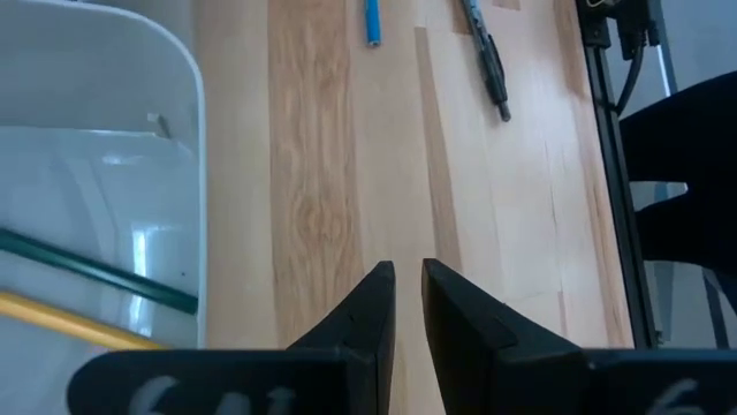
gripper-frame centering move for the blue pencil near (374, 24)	left 0.01 metres and up 0.08 metres
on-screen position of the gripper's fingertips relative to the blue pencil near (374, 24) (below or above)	below
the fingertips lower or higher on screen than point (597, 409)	higher
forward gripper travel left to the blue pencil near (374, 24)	0.15 metres
